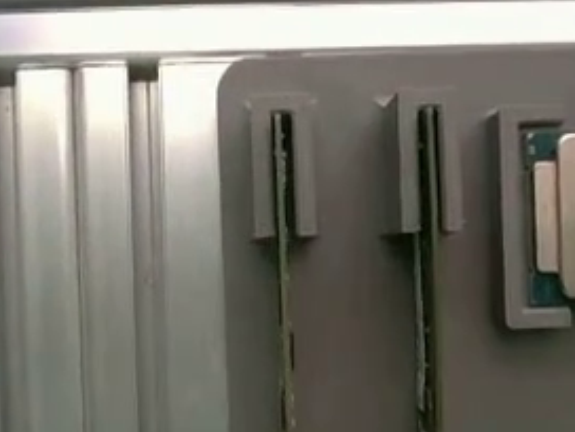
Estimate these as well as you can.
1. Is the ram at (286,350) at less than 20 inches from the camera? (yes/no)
Yes.
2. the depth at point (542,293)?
220 millimetres.
